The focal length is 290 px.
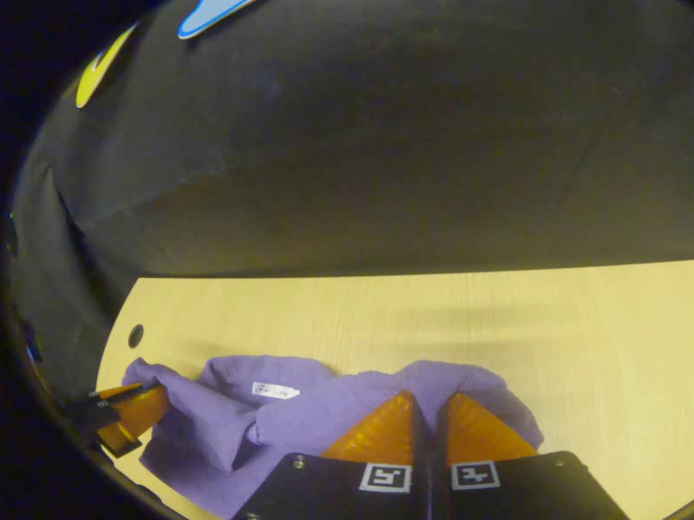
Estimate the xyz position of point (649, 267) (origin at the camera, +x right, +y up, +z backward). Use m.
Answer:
(0.402, -0.008, -0.213)

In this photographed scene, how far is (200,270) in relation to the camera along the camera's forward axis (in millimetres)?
484

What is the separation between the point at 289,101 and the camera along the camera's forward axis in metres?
0.211

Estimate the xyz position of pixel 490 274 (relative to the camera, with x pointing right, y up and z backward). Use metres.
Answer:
(0.173, -0.020, -0.309)

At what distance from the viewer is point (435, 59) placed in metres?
0.152

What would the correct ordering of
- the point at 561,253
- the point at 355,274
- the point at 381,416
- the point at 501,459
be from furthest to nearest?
the point at 355,274 → the point at 561,253 → the point at 381,416 → the point at 501,459

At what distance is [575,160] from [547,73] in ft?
0.327

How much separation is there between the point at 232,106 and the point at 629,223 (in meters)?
0.464

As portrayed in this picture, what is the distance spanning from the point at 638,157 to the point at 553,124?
110 mm

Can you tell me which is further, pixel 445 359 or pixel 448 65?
pixel 445 359

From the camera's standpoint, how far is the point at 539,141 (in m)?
0.179

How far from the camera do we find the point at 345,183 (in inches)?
10.67

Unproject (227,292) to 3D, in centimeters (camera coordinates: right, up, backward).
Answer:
(-21.0, -5.9, -45.3)

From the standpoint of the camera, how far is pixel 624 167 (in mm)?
158

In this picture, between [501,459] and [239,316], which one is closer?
[501,459]

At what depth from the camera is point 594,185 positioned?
0.189 metres

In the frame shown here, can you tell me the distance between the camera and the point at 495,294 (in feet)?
0.945

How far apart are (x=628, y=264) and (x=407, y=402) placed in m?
0.389

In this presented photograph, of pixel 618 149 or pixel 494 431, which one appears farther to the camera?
pixel 618 149

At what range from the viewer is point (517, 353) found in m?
0.225

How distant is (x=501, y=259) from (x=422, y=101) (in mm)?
230

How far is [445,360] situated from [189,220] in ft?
1.297

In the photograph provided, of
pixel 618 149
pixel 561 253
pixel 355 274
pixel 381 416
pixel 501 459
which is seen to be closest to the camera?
pixel 501 459
